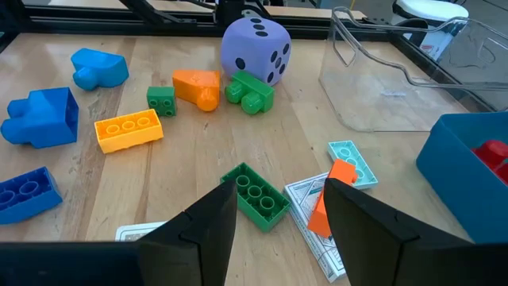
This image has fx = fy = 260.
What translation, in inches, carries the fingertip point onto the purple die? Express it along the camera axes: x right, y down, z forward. (-0.4, -6.1, 8.9)
